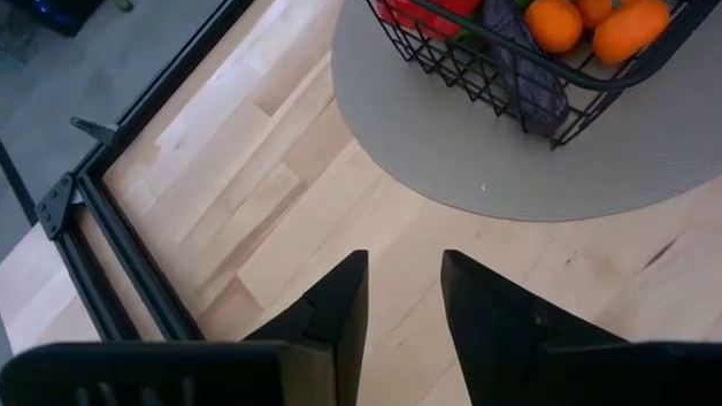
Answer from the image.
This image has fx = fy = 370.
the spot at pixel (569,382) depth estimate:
0.048 metres
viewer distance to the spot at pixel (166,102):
0.458 metres
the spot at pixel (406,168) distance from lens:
0.314 metres
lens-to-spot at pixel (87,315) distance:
0.412 metres
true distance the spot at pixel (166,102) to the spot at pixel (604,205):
0.473 metres
